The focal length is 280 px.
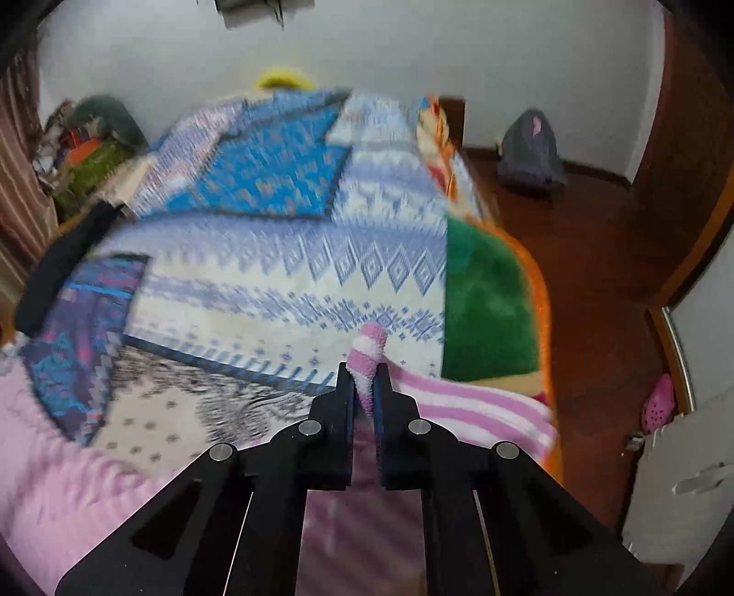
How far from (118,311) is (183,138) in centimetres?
44.3

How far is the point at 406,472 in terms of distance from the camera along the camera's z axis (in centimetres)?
6.4

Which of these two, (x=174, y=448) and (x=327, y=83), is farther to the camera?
(x=327, y=83)

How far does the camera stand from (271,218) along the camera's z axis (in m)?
0.22

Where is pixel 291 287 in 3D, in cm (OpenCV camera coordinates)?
(-4.7, -1.1, 19.5)

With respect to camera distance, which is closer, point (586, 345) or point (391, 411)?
point (391, 411)

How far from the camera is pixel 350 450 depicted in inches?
2.89

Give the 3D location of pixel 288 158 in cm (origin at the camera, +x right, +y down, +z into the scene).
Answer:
(-7.3, -15.3, 26.4)

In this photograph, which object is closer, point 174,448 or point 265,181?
point 174,448

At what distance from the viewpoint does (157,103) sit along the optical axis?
94.3 centimetres

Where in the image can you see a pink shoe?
(661, 404)

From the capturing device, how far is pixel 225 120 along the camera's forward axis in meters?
0.44

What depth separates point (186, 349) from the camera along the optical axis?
178mm

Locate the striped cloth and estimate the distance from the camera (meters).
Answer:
(482, 408), 0.124 meters

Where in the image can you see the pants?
(369, 353)

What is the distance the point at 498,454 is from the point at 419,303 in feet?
0.43

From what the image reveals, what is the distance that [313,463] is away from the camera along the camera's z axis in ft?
0.22

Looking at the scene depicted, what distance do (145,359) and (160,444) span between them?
68 mm

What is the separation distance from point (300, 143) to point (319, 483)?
32.8 centimetres

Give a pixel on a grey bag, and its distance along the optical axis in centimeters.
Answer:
[532,151], 91.8 centimeters

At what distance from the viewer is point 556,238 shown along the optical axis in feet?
2.80
